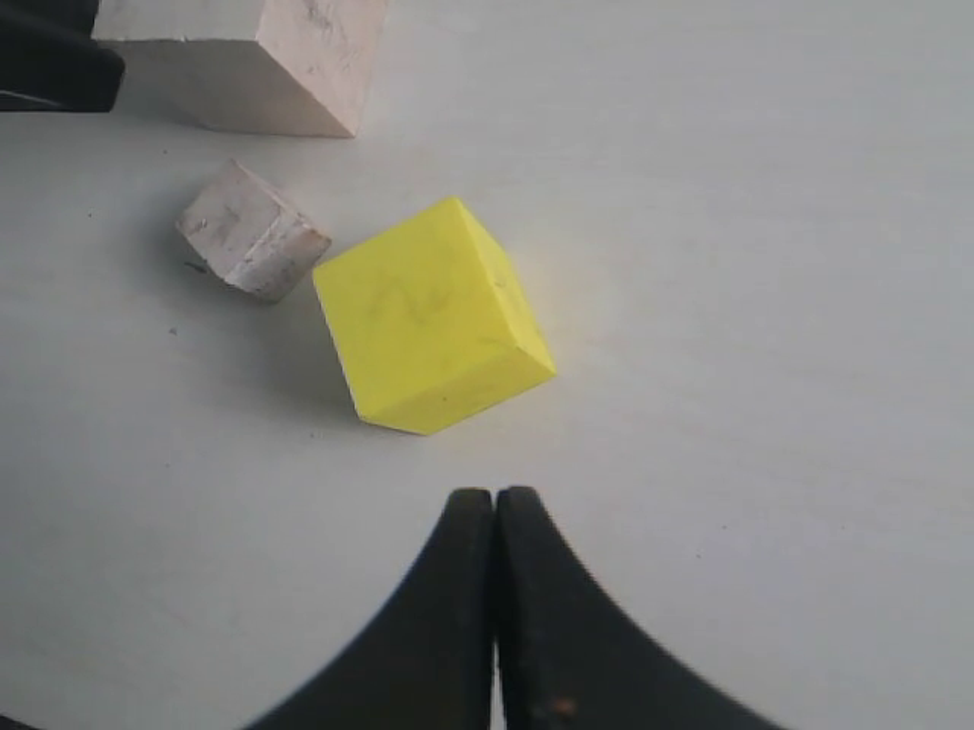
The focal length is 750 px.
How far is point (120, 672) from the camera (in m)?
0.33
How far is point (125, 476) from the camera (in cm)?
35.1
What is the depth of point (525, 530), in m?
0.10
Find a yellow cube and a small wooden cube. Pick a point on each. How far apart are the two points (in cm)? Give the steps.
Yellow cube: pixel (428, 312), depth ~ 24.9 cm
Small wooden cube: pixel (251, 236), depth ~ 30.7 cm
Offset in the image plane ~ 8.3 cm
Depth offset = 30.7 - 24.9 = 5.8 cm
Total distance = sqrt(offset in the image plane**2 + depth offset**2) = sqrt(8.3**2 + 5.8**2) = 10.1 cm
